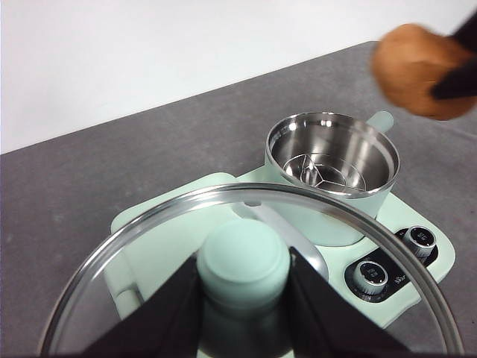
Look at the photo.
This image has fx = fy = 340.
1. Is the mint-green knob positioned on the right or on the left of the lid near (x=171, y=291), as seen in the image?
right
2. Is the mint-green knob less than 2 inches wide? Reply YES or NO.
YES.
